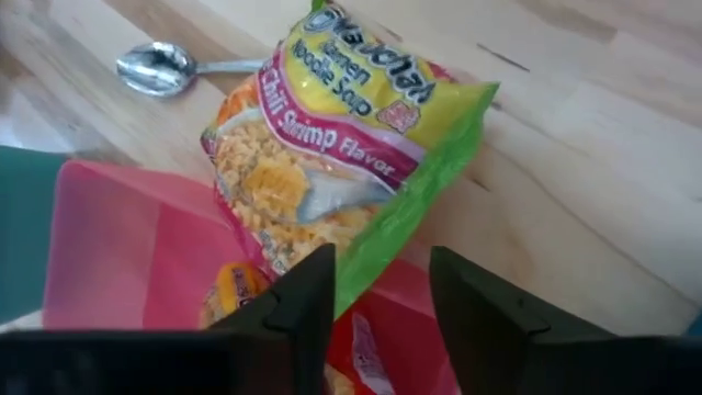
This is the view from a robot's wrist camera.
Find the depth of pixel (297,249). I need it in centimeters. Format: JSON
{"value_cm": 13.9}

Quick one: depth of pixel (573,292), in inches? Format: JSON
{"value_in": 6.6}

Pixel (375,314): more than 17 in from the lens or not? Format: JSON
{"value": false}

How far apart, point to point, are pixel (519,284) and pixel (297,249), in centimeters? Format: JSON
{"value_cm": 11.3}

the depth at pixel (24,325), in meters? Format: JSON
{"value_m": 0.383}

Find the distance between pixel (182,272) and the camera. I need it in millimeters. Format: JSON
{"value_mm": 277}

